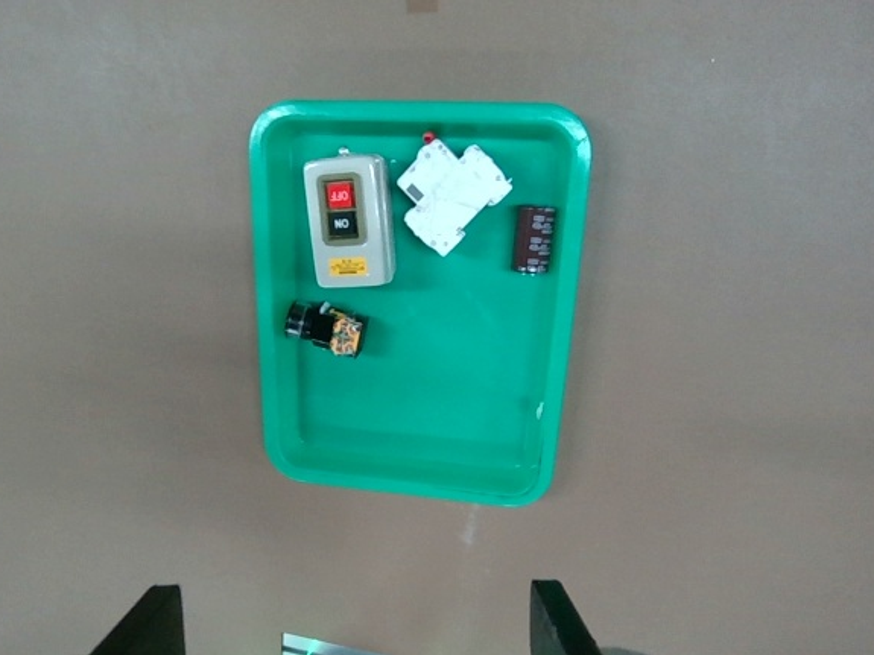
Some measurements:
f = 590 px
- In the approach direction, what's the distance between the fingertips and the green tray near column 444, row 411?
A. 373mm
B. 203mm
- A
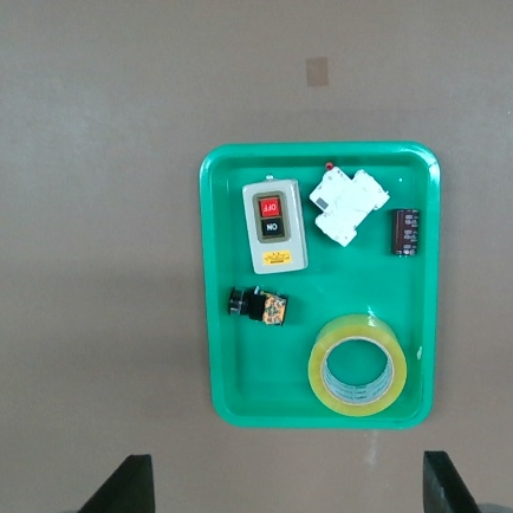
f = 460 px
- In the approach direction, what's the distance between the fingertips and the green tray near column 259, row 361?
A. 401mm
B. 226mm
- A
